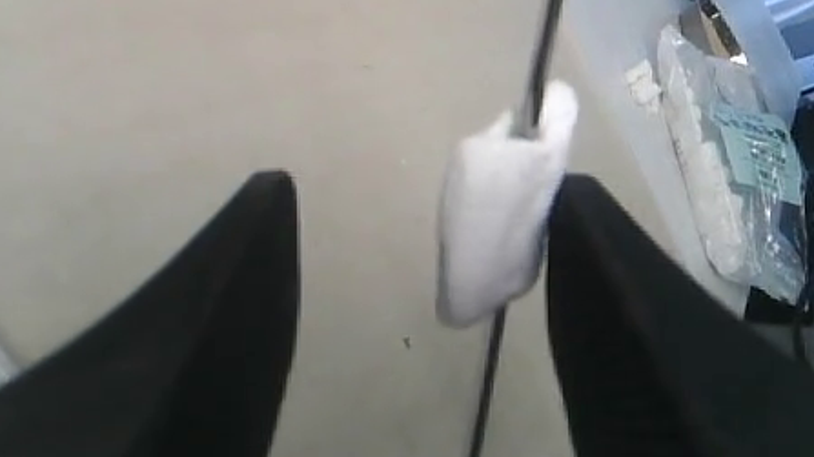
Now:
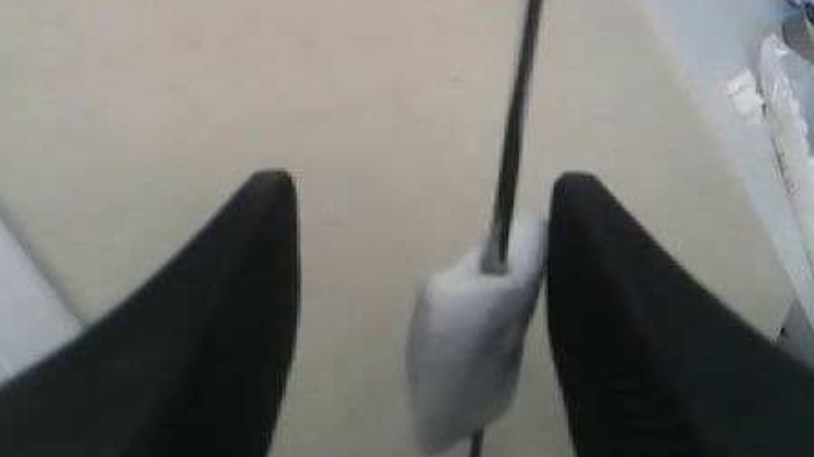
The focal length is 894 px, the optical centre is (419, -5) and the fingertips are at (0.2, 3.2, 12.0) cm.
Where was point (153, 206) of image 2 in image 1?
[67, 212]
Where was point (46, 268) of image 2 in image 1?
out of view
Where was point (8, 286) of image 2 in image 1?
out of view
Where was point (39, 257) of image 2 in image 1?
out of view
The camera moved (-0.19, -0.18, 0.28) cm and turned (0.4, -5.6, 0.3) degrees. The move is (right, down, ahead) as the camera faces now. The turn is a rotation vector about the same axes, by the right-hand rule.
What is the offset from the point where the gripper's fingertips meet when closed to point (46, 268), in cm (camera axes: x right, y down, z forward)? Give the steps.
In image 1: out of view, so can't triangulate
Estimated depth ≈ 28.5 cm
Right of the camera ≈ -11.7 cm
Down from the camera ≈ 8.6 cm
From the fingertips = (right, down, depth) − fingertips = (-11.7, 8.6, 28.5) − (0.2, 3.2, 12.0) = (-11.9, 5.4, 16.5) cm
If I closed now, would that point be between the fingertips? no
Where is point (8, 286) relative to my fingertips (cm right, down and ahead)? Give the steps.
In image 1: out of view, so can't triangulate
Estimated depth ≈ 26.8 cm
Right of the camera ≈ -12.2 cm
Down from the camera ≈ 8.6 cm
From the fingertips = (right, down, depth) − fingertips = (-12.2, 8.6, 26.8) − (0.2, 3.2, 12.0) = (-12.4, 5.4, 14.8) cm
If I closed now, would that point be between the fingertips? no
